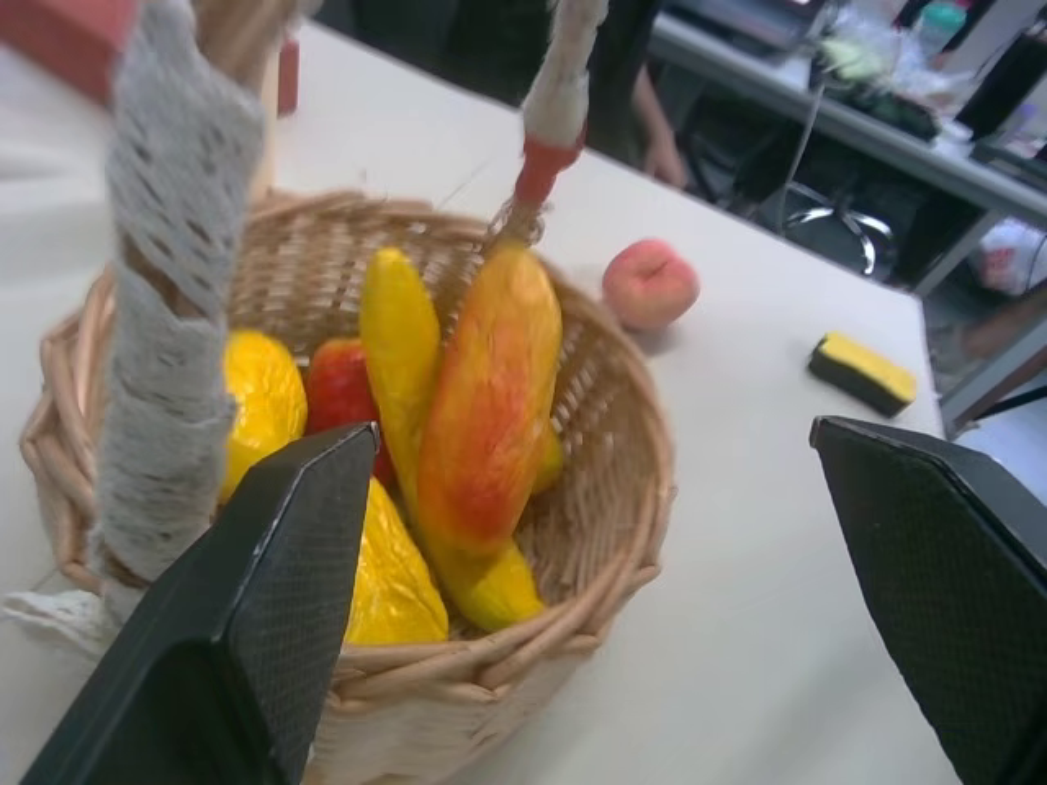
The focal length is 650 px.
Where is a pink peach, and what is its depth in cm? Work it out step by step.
Pixel: (651, 287)
Edge pixels: (617, 255), (678, 317)
Size in the image = √((678 - 617)² + (317 - 255)²) = 87 px
True size ≈ 5.8 cm
Distance from the camera = focal length · true size / size in the image = 650 · 5.8 / 87 = 43.3 cm
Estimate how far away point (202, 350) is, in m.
0.095
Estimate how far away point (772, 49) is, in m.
1.171
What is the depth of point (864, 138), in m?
1.077
